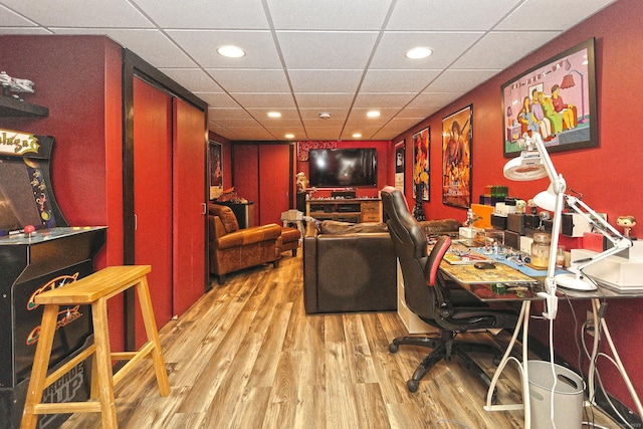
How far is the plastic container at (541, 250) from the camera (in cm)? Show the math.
Edge pixels: (541, 232), (538, 268)
Actual size ≈ 20.9 cm
Apparent size = √((541 − 538)² + (268 − 232)²) = 36 px
Focal length ≈ 330 px
Distance = focal length × actual size / apparent size = 330 × 20.9 / 36 = 191.6 cm
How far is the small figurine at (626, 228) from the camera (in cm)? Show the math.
Edge pixels: (626, 215), (626, 237)
Actual size ≈ 11.3 cm
Apparent size = 237 − 215 = 22 px
Distance = focal length × actual size / apparent size = 330 × 11.3 / 22 = 169.5 cm
